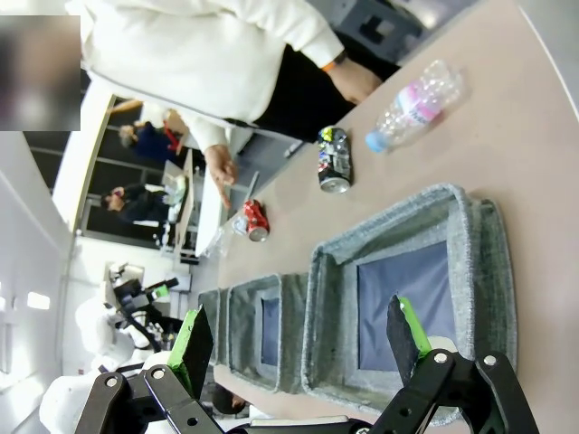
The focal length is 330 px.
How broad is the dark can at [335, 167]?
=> 5.6 cm
